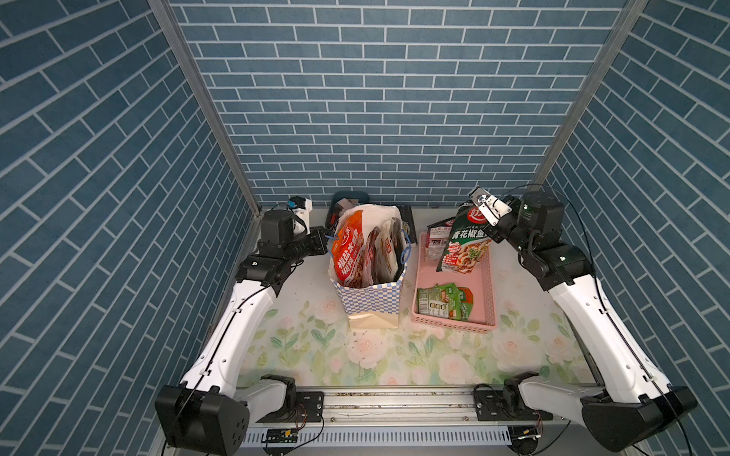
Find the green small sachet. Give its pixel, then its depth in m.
(451, 301), 0.906 m
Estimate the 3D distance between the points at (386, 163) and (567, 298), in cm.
79.9
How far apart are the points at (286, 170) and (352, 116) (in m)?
0.364
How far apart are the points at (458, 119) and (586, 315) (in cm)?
74.4
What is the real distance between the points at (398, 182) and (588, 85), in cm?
68.7
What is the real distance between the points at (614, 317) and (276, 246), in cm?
59.1
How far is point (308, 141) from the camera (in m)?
1.027
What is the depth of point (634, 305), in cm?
72.8
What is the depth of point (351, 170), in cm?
113.3
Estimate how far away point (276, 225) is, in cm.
54.2
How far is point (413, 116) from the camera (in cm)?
95.9
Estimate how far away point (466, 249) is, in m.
0.808
